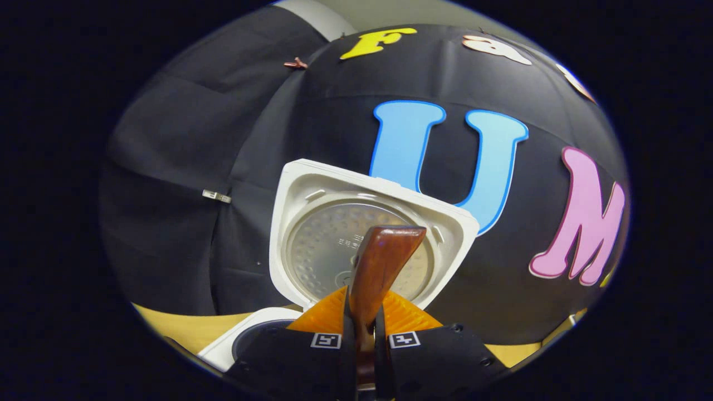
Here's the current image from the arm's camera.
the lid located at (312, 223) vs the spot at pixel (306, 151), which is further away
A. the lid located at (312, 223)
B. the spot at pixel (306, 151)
B

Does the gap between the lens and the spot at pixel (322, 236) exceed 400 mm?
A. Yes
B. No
B

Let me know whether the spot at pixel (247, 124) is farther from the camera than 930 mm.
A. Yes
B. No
B

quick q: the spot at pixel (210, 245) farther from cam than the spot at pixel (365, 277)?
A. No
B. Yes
B

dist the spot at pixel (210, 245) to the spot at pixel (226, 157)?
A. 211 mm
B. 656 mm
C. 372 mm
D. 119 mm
C

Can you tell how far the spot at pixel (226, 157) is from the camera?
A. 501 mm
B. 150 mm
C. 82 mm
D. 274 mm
A

